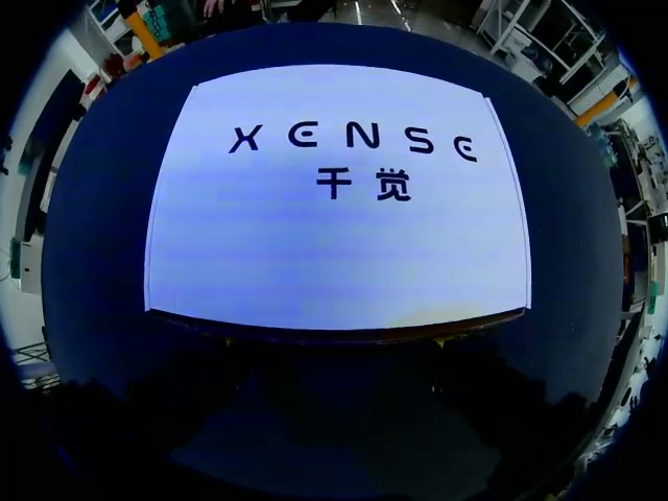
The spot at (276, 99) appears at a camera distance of 8.6 cm.
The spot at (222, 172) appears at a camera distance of 7.9 cm.
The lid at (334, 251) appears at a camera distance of 7.5 cm.
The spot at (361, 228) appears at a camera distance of 7.6 cm.
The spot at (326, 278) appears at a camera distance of 7.3 cm.
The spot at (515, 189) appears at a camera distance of 8.3 cm.
